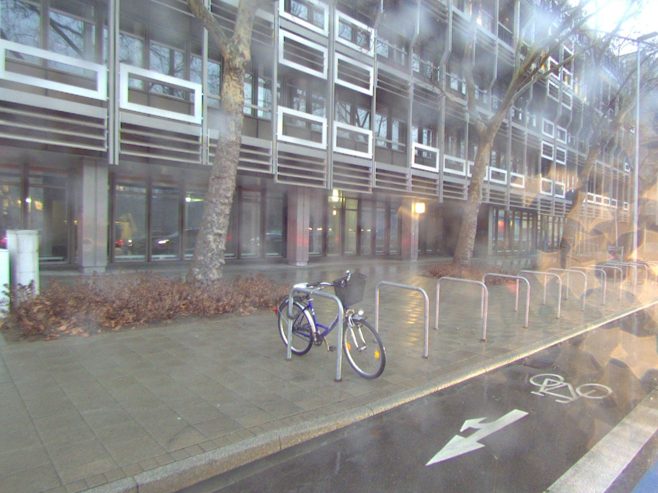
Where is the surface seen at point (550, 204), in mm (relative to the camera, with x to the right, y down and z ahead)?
(15786, -2921, 30619)

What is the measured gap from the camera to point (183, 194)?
16412mm

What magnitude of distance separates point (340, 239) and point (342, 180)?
21.4 ft

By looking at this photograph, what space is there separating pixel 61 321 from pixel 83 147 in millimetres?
5727

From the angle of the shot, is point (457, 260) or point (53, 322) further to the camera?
point (457, 260)

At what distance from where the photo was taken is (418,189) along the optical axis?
20464 mm

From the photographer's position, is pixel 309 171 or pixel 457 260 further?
pixel 309 171

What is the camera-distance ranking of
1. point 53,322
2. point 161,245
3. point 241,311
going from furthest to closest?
point 161,245 → point 241,311 → point 53,322

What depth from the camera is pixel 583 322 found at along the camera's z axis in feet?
26.3

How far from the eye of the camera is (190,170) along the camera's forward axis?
46.9 feet

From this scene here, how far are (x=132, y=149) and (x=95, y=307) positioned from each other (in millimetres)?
6276

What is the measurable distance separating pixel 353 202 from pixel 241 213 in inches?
297

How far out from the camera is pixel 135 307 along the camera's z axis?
648 centimetres

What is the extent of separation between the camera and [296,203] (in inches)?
666

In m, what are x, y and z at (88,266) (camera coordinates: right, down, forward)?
(-6.65, 0.54, 11.94)

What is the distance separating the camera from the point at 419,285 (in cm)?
1232

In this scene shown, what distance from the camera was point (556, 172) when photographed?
31087 millimetres

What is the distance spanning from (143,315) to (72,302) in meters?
1.21

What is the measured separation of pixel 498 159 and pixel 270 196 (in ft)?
57.8

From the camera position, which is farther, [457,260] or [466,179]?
[466,179]

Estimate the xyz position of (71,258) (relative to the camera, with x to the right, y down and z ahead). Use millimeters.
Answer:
(-8311, 388, 13964)

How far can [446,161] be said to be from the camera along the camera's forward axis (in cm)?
2330

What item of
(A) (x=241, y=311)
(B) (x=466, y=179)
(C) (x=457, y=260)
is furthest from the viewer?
(B) (x=466, y=179)
